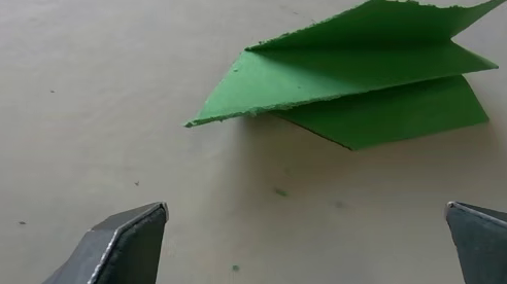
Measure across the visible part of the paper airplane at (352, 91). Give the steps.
Actual span: about 5.4 cm
Edges: (350, 9), (354, 148)
Span in pixels = sqrt((354 - 350)^2 + (148 - 9)^2) = 139 px
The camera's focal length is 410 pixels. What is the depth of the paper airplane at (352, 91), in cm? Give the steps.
Depth = focal length * actual span / span in pixels = 410 * 5.4 / 139 = 15.9 cm
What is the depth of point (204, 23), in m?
0.190
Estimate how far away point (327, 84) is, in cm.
16.1
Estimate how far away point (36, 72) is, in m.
0.158
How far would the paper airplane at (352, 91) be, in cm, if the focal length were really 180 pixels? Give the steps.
Depth = focal length * actual span / span in pixels = 180 * 5.4 / 139 = 7.0 cm
